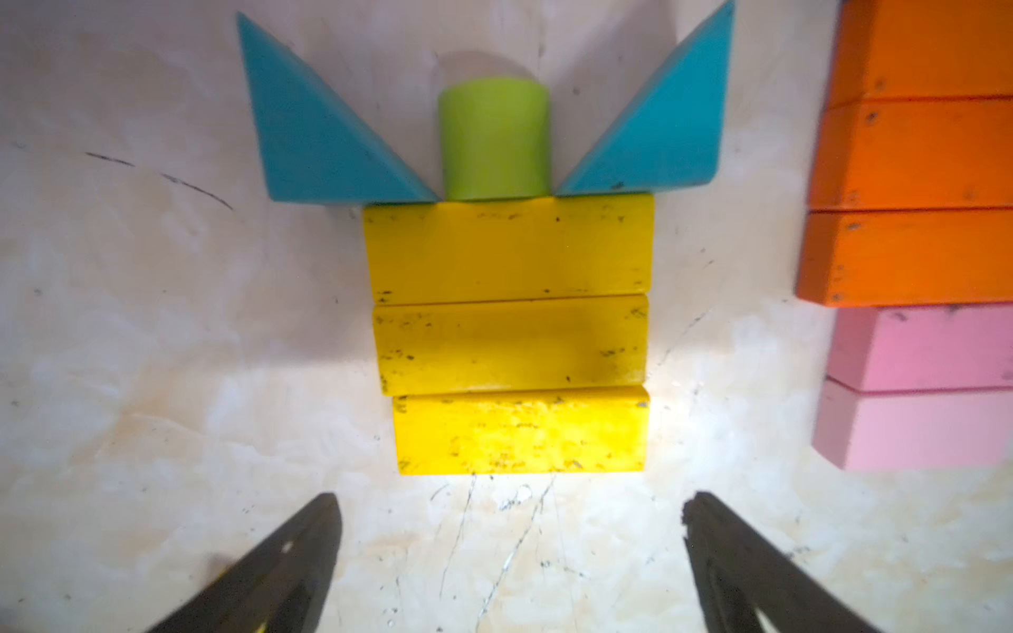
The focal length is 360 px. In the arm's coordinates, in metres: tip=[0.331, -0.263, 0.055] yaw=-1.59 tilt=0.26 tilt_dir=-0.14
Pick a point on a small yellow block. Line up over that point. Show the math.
Small yellow block: at (567, 429)
Going straight down, the gripper lands at: (508, 442)
Offset right in the picture ≈ 0.021 m
Offset up in the picture ≈ 0.005 m
Picture right, in the arm's axes = (cos(yaw), sin(yaw)) = (cos(-1.59), sin(-1.59)) = (-0.019, -1.000)
Picture up, in the arm's axes = (-sin(yaw), cos(yaw)) = (1.000, -0.019)
Move = offset right * picture right + offset up * picture up = 0.021 * (-0.019, -1.000) + 0.005 * (1.000, -0.019) = (0.005, -0.021) m
Goal = tip + move = (0.331, -0.263) + (0.005, -0.021) = (0.336, -0.284) m
Length of the move = sqrt(0.005^2 + (-0.021)^2) = 0.022 m
Lined up before the move (within 0.02 m)? 0.022 >= 0.02, so no
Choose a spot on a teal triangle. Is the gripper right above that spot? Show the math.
Teal triangle: at (328, 161)
Going straight down, the gripper lands at: (508, 442)
Offset right in the picture ≈ -0.047 m
Offset up in the picture ≈ 0.086 m
Picture right, in the arm's axes = (cos(yaw), sin(yaw)) = (cos(-1.59), sin(-1.59)) = (-0.019, -1.000)
Picture up, in the arm's axes = (-sin(yaw), cos(yaw)) = (1.000, -0.019)
Move = offset right * picture right + offset up * picture up = -0.047 * (-0.019, -1.000) + 0.086 * (1.000, -0.019) = (0.087, 0.045) m
Goal = tip + move = (0.331, -0.263) + (0.087, 0.045) = (0.418, -0.218) m
Length of the move = sqrt(0.087^2 + 0.045^2) = 0.098 m
Lined up (within 0.02 m)? 0.098 >= 0.02, so no
